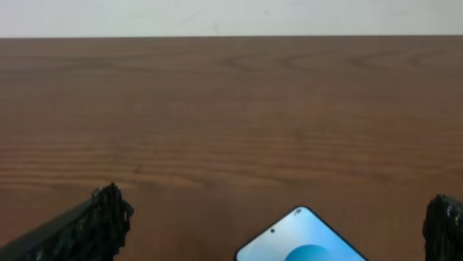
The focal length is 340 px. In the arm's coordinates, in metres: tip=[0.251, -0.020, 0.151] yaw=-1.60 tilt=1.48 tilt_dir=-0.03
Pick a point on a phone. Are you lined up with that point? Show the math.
Phone: at (297, 252)
Going straight down, the gripper lands: below the image
Error right in the image ≈ 0.019 m
Error up in the image ≈ 0.091 m
Image right, in the arm's axes = (cos(yaw), sin(yaw)) = (cos(-1.60), sin(-1.60)) = (-0.029, -1.000)
Image up, in the arm's axes = (-sin(yaw), cos(yaw)) = (1.000, -0.029)
Move = error right * image right + error up * image up = 0.019 * (-0.029, -1.000) + 0.091 * (1.000, -0.029) = (0.090, -0.022) m
Target = tip + move = (0.251, -0.020) + (0.090, -0.022) = (0.341, -0.042) m
Length of the move = sqrt(0.090^2 + (-0.022)^2) = 0.093 m
Lined up (within 0.02 m)? 0.093 >= 0.02, so no
